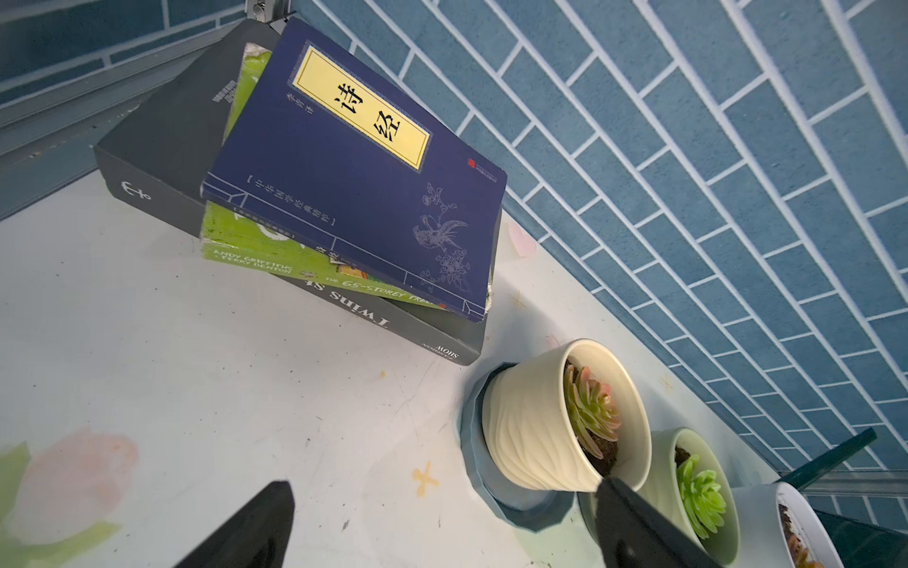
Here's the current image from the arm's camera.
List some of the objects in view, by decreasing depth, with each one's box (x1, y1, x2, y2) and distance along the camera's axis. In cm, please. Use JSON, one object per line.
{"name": "white flower pot", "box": [733, 483, 843, 568], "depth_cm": 27.9}
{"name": "blue plant saucer", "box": [460, 363, 575, 532], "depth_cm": 27.8}
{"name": "succulent plant", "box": [676, 454, 726, 540], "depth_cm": 26.8}
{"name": "white flower pot", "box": [638, 428, 740, 566], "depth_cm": 26.2}
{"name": "succulent plant", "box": [564, 363, 621, 460], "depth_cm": 23.9}
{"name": "white flower pot", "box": [482, 339, 651, 492], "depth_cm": 23.1}
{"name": "dark blue book", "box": [202, 18, 506, 321], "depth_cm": 20.5}
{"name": "green book", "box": [223, 43, 272, 141], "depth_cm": 20.3}
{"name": "dark gray book", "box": [95, 20, 485, 365], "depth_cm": 18.9}
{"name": "green book", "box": [201, 202, 440, 309], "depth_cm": 17.4}

